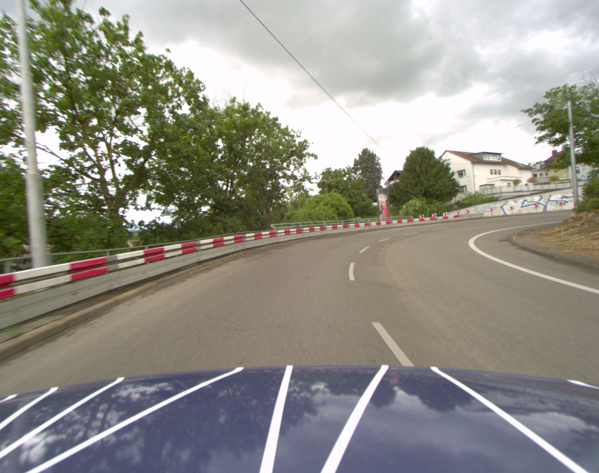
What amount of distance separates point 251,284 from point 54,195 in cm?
627

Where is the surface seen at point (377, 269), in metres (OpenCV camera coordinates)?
(2.63, 1.11, 9.75)

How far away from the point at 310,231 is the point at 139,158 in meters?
13.9

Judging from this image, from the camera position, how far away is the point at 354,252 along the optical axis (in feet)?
46.6

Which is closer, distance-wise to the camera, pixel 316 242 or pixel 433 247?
pixel 433 247

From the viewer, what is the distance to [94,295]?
17.3 ft

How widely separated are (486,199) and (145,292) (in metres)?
49.9

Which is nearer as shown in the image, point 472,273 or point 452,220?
point 472,273

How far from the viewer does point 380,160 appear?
231 ft

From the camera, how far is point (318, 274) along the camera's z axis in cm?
879

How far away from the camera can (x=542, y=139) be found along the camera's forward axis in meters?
21.7

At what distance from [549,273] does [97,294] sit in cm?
1181

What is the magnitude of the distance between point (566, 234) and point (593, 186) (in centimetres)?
591

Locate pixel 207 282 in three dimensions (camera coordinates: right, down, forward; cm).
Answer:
(-254, 126, 767)

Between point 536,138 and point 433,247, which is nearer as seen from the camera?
point 433,247

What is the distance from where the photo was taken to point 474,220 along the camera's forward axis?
37.9 meters

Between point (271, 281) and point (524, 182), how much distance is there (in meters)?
58.7

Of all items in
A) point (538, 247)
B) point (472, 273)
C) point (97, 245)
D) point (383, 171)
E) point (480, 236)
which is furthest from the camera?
point (383, 171)

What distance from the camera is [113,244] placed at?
11.7 m

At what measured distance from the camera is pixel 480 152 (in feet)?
162

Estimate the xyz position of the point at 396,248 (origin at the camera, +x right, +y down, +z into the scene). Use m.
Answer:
(5.34, 0.67, 15.84)

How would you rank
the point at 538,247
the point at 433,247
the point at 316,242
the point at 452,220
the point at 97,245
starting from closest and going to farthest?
the point at 97,245, the point at 538,247, the point at 433,247, the point at 316,242, the point at 452,220

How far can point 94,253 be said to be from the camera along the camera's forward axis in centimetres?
754
